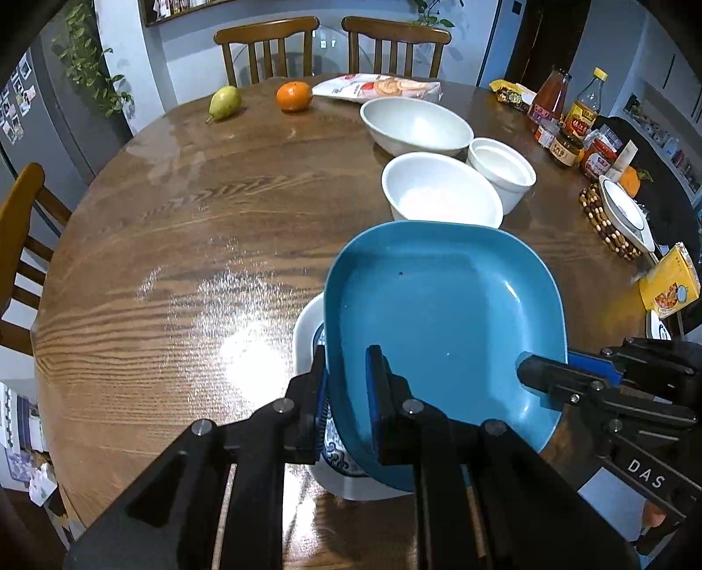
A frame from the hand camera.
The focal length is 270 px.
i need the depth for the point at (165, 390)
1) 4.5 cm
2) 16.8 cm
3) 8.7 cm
2
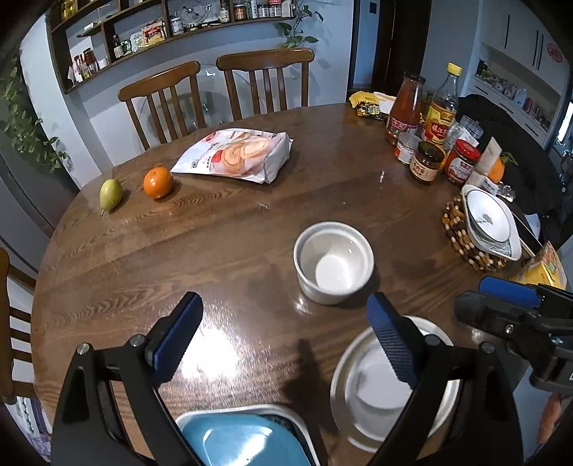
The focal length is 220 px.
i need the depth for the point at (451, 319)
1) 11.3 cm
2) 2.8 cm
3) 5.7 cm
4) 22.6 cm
4
